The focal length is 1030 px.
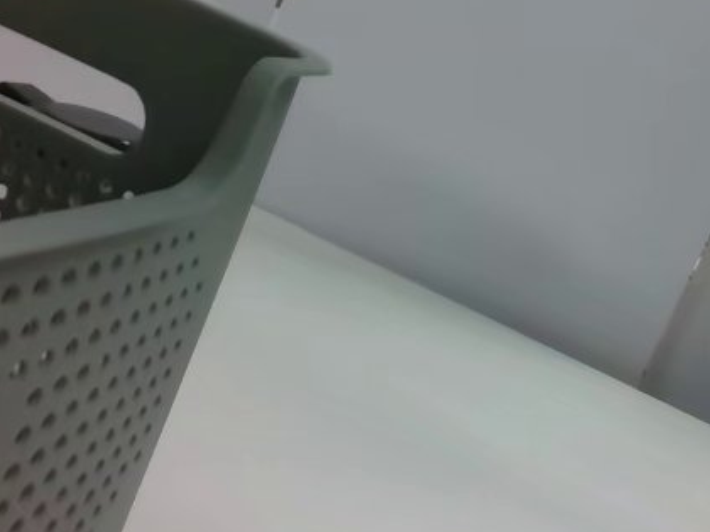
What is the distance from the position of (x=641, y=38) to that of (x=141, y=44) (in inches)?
19.77

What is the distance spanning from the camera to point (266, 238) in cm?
78.7

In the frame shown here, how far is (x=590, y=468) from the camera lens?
0.60 metres

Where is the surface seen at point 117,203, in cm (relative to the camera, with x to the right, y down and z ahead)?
(-5.3, -1.4, 23.5)

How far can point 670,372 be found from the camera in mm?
807

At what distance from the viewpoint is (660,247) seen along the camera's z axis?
31.05 inches

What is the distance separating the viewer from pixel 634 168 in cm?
78.2

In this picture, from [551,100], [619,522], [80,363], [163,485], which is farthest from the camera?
[551,100]

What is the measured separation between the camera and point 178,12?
14.00 inches

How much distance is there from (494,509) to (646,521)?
0.10 meters

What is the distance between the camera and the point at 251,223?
2.663ft

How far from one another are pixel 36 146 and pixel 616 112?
0.51 meters

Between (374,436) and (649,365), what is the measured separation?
356 millimetres

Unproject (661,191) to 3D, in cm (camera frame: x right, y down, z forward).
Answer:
(23.5, -5.7, 78.1)

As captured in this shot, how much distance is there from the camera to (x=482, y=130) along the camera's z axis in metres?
0.81

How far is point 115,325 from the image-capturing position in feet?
0.87

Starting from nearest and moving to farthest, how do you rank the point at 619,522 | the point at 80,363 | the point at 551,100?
the point at 80,363, the point at 619,522, the point at 551,100

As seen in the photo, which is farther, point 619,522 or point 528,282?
point 528,282

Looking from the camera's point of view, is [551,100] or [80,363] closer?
[80,363]

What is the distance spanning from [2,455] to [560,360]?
58.2 centimetres

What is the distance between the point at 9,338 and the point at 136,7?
17.8cm

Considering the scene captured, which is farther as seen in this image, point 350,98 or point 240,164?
point 350,98

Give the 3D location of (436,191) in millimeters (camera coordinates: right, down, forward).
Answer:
(66, -60, 827)
